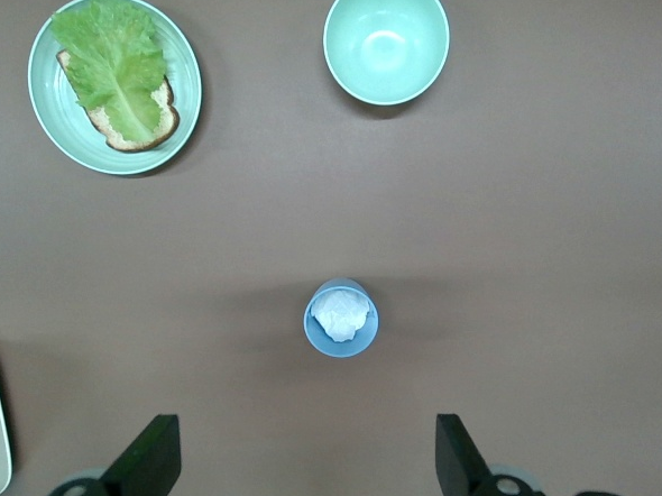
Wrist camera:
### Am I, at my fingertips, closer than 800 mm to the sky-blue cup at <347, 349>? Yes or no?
Yes.

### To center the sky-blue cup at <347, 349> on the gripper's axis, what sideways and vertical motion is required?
22 mm right, 71 mm down.

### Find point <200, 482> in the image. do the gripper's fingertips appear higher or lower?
Higher.

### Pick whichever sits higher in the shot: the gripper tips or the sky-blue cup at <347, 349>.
The sky-blue cup at <347, 349>.

